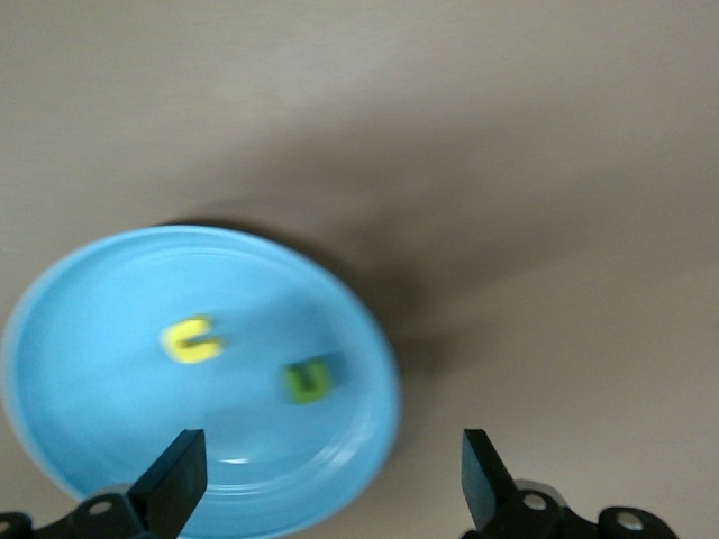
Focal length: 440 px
(1) Locate a blue plate and estimate the distance from the camera (centimetres). Return JSON.
Solution: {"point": [90, 303], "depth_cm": 21.8}
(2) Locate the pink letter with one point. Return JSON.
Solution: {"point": null}
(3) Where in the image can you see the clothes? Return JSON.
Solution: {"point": null}
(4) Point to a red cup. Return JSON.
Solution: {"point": null}
(5) Depth ordering question: the spot at (56, 76) in front of the spot at (473, 341) relative to the camera? Return JSON.
Solution: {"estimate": true}
(6) Let me check the distance from the spot at (32, 137) to the spot at (312, 393). Use centimetres. Return JSON.
Solution: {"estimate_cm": 18.3}
